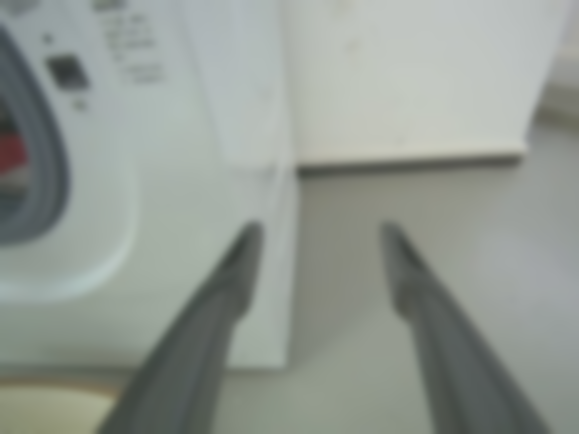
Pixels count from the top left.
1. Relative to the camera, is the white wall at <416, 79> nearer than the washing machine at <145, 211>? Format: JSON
{"result": false}
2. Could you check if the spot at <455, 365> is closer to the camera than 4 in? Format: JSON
{"result": true}
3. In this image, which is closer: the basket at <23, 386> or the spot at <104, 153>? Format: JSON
{"result": "spot at <104, 153>"}
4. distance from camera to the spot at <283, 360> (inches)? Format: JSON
{"result_in": 18.3}
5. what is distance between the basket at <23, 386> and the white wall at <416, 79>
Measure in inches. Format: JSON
{"result_in": 36.8}
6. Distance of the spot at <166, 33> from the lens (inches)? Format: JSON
{"result_in": 7.0}
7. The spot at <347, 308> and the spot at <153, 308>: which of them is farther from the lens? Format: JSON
{"result": "spot at <347, 308>"}
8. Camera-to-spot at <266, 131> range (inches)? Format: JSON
{"result_in": 16.1}
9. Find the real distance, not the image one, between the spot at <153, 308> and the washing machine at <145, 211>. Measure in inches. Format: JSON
{"result_in": 6.4}
